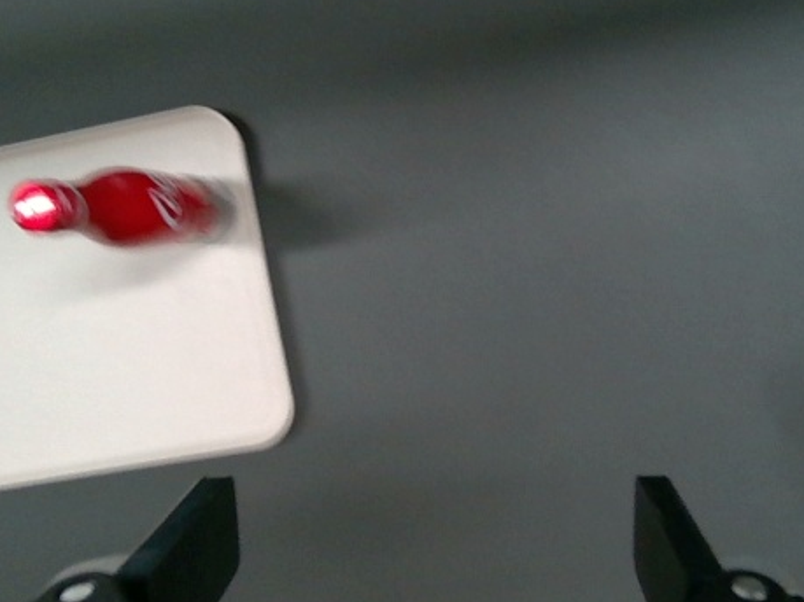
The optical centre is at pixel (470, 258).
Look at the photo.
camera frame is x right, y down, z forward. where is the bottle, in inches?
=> (-8.1, -1.2, 15.5)
